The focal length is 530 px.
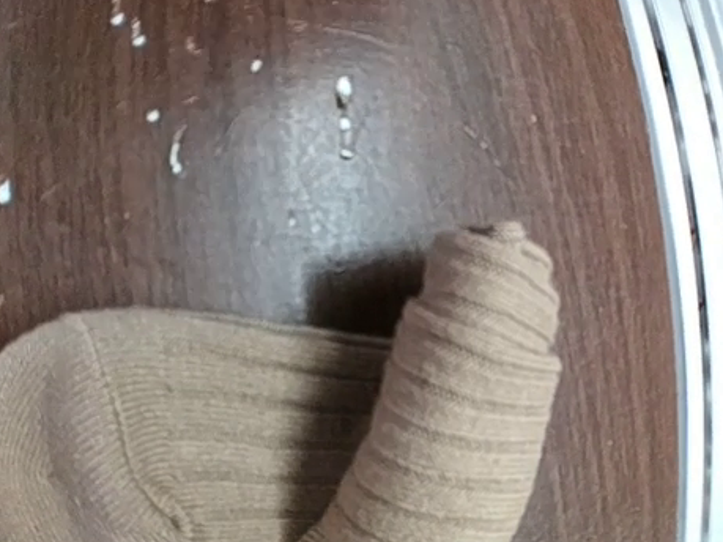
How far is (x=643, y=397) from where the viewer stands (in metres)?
0.136

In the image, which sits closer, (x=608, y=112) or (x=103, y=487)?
(x=103, y=487)

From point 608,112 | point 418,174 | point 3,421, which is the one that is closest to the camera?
point 3,421

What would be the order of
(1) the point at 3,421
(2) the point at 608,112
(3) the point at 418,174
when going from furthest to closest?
1. (2) the point at 608,112
2. (3) the point at 418,174
3. (1) the point at 3,421

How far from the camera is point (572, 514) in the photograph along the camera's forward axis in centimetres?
12.1

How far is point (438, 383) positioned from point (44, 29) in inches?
3.53

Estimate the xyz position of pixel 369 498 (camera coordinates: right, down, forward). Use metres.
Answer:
(0.001, 0.034, 0.074)

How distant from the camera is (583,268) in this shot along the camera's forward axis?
0.416 feet

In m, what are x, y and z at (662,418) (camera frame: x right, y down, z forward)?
(0.093, 0.044, 0.140)

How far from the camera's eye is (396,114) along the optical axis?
0.106 meters

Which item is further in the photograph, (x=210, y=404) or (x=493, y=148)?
(x=493, y=148)

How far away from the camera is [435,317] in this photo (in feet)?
0.250

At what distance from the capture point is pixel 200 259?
0.087 m

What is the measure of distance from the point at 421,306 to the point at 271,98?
0.158ft

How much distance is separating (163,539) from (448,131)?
97 millimetres

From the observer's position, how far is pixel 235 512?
0.083 metres

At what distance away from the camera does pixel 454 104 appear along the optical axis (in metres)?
0.112

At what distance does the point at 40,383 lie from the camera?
2.75 inches

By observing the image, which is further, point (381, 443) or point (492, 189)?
point (492, 189)

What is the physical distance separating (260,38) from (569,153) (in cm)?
8.1

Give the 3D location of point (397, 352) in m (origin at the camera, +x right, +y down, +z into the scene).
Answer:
(0.005, 0.012, 0.080)

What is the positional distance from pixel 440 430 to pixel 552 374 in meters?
0.021

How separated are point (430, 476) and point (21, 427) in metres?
0.063
